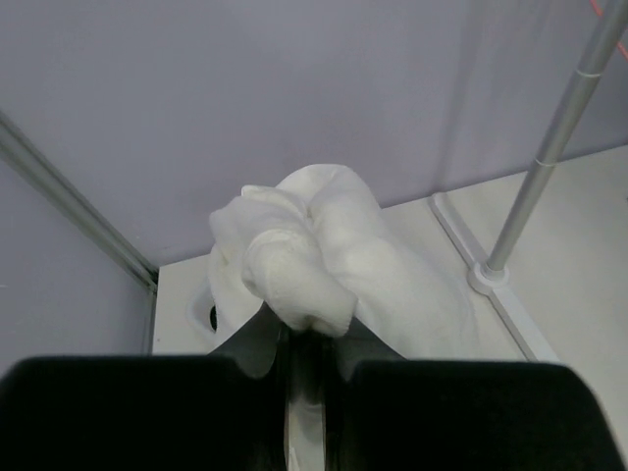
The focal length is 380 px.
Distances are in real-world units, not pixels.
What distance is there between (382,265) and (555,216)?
0.659 m

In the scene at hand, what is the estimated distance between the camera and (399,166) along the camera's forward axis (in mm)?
677

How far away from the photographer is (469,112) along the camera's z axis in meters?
0.610

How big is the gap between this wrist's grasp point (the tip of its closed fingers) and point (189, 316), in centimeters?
46.2

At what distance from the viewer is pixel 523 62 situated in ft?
1.824

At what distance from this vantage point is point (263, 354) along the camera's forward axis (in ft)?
0.250

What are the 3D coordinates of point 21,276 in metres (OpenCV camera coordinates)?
(-0.371, 0.047, 0.476)

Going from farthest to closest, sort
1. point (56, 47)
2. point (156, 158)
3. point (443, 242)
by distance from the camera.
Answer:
point (443, 242)
point (156, 158)
point (56, 47)

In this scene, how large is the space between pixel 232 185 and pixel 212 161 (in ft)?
0.197

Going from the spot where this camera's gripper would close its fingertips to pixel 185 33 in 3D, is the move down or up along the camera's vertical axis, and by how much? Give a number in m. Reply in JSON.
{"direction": "up", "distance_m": 0.260}

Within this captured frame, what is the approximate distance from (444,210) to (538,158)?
0.922 ft

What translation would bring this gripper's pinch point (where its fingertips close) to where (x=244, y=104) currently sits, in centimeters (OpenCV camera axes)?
(-9.6, -20.6, 38.0)

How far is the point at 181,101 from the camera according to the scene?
1.669ft

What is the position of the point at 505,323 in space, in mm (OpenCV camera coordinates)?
(286, 127, 570)

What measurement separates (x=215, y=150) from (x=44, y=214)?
0.848 feet

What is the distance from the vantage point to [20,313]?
0.461m

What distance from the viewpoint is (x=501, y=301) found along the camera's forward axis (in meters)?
0.575

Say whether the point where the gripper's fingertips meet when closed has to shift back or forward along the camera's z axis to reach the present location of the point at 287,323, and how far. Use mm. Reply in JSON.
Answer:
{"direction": "back", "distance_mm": 59}

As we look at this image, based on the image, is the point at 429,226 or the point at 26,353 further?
the point at 429,226

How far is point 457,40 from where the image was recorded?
1.680ft

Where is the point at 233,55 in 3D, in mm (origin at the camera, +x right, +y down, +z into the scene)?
(-103, -229, 474)

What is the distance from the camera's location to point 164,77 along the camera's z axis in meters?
0.479

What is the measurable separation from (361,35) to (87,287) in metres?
0.548

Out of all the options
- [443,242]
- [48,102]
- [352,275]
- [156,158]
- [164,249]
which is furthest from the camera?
[164,249]

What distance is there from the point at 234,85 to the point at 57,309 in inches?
15.36

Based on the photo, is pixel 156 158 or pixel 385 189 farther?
pixel 385 189

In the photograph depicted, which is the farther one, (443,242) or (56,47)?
(443,242)
